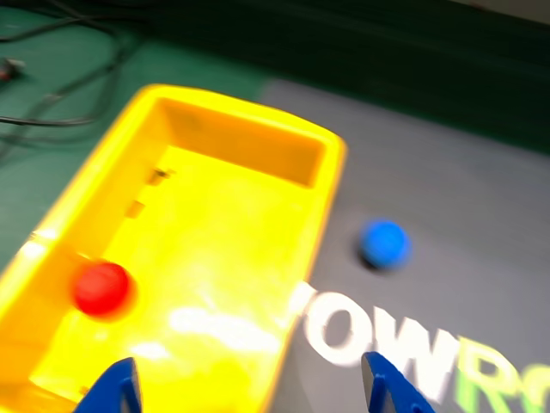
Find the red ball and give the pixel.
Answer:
[101,287]

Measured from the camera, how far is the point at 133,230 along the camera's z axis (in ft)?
0.642

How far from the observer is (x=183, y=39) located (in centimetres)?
28.5

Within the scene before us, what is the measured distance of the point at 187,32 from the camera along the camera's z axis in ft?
0.929

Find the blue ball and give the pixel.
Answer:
[383, 244]

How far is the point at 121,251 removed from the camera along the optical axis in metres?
0.190

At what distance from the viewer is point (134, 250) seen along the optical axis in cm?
19.1

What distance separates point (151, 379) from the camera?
162 millimetres

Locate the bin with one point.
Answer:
[318, 216]
